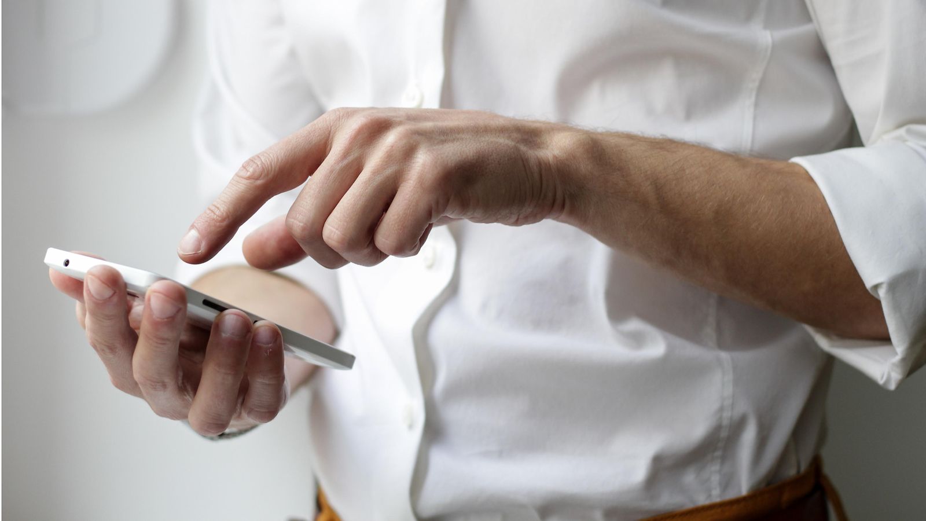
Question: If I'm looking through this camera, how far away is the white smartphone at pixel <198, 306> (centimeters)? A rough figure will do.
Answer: 40 cm or so.

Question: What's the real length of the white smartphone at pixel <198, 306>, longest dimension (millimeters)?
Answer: That's around 132 mm.

